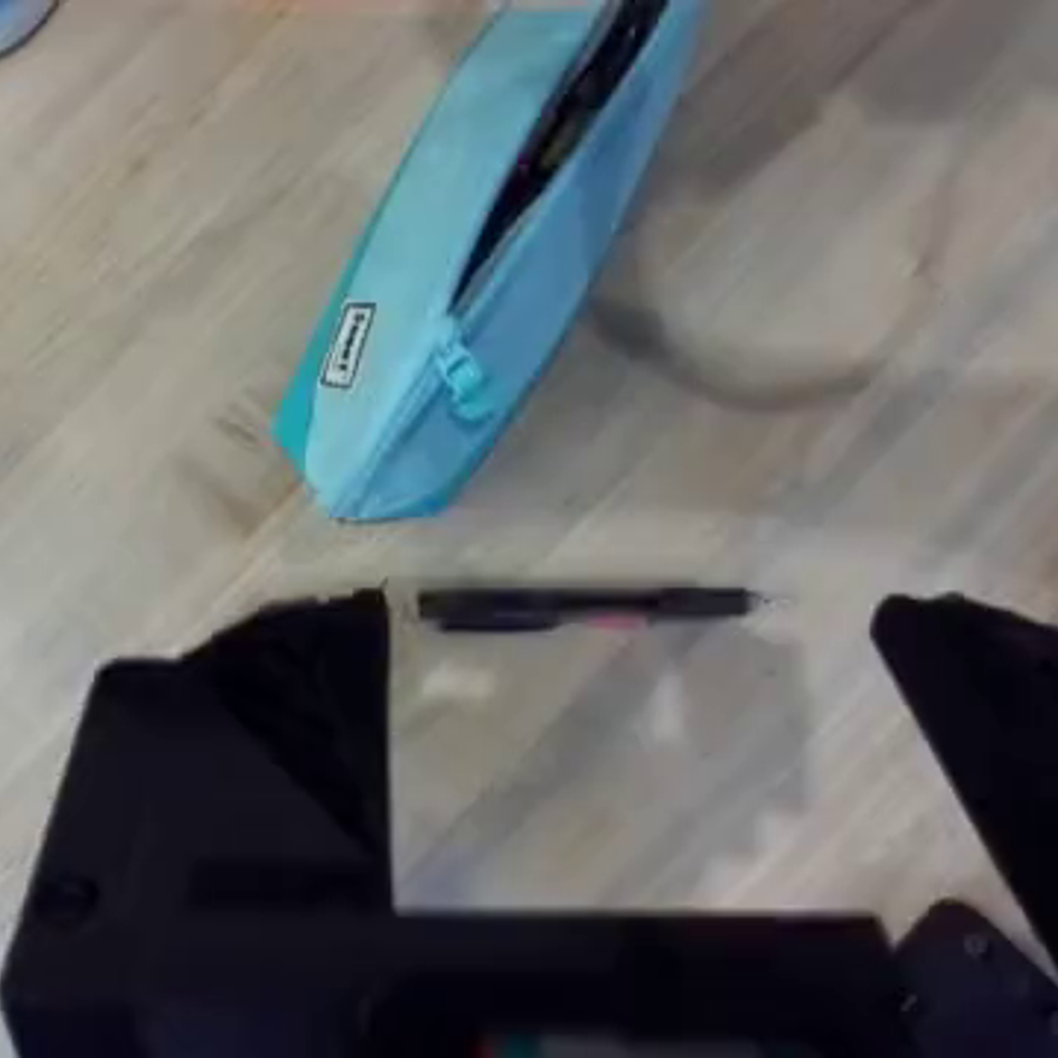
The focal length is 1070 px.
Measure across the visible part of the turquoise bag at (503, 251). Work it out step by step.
Real size ≈ 8.2 cm
Edge pixels: (390, 195), (587, 293)
Apparent size = √((587 - 390)² + (293 - 195)²) = 220 px
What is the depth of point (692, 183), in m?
0.441
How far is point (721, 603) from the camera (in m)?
0.413
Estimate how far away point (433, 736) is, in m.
0.420
